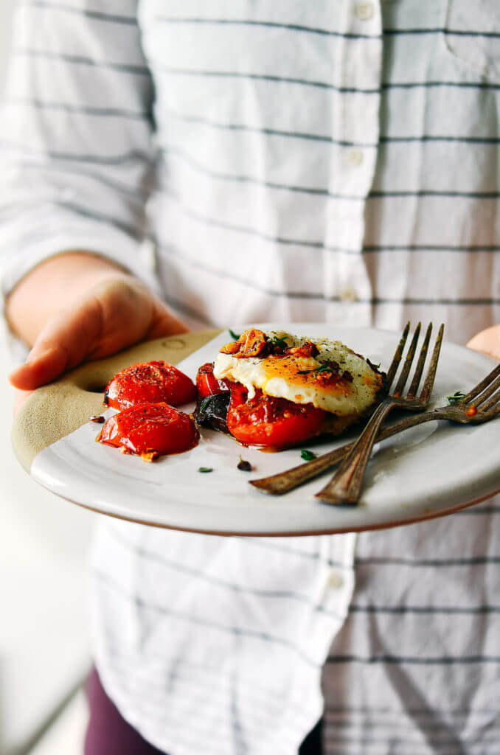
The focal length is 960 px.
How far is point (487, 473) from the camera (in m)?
0.467
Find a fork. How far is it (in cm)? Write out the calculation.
Pixel: (369, 436)
Endpoints: (332, 502), (441, 324)
Span in pixels = √((441 - 332)² + (502 - 324)²) = 209 px
Actual span ≈ 10.7 cm
Distance = focal length × actual span / span in pixels = 960 × 10.7 / 209 = 49.1 cm
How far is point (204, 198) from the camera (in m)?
0.756
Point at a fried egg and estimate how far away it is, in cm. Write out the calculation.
Pixel: (307, 375)
Endpoints: (215, 360), (383, 385)
Span in pixels = √((383 - 215)² + (385 - 360)²) = 170 px
Actual span ≈ 9.7 cm
Distance = focal length × actual span / span in pixels = 960 × 9.7 / 170 = 54.8 cm
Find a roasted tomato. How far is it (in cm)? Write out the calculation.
Pixel: (150, 430)
Endpoints: (101, 430), (197, 431)
Span in pixels = √((197 - 101)² + (431 - 430)²) = 96 px
Actual span ≈ 5.1 cm
Distance = focal length × actual span / span in pixels = 960 × 5.1 / 96 = 51.0 cm
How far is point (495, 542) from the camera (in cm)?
71.0
